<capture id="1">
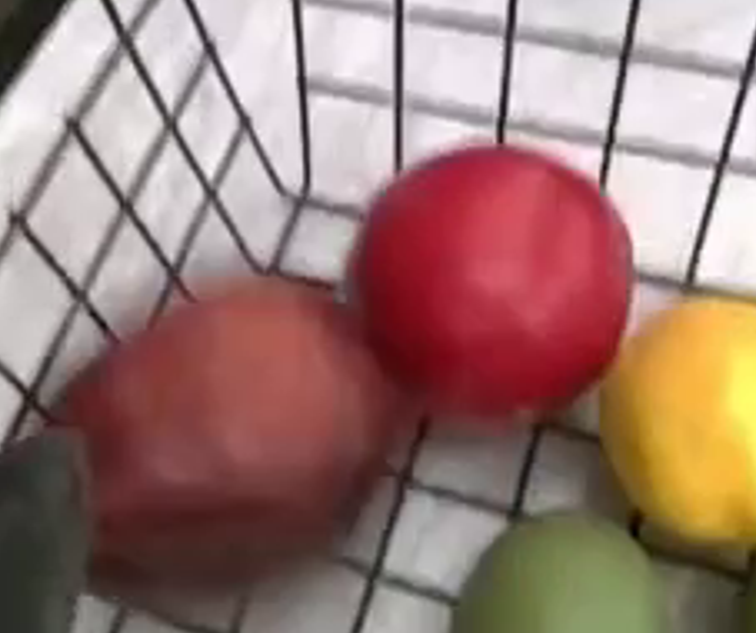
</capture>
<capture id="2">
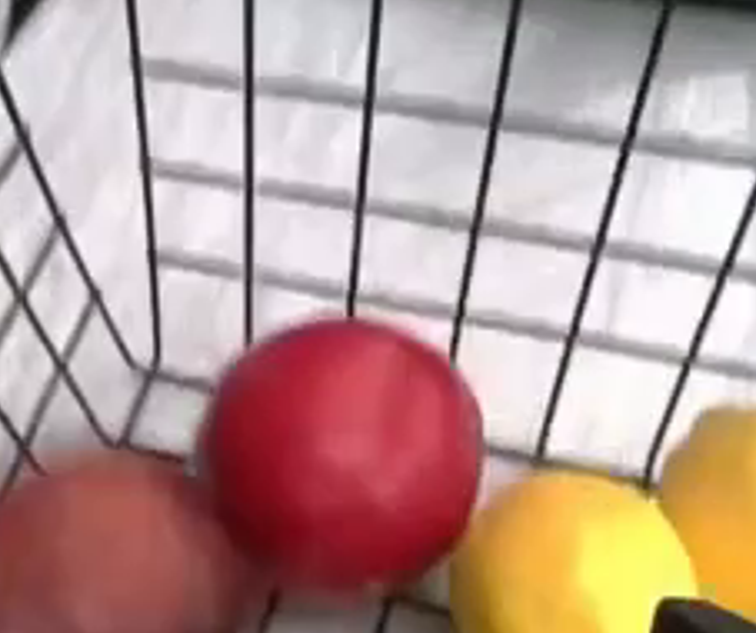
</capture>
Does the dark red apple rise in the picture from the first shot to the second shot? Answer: no
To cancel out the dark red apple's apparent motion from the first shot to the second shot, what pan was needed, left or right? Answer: left
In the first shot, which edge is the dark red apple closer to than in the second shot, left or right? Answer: right
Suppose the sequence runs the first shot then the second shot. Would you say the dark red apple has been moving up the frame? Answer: no
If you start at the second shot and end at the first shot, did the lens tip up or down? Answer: down
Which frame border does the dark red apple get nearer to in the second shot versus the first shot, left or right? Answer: left
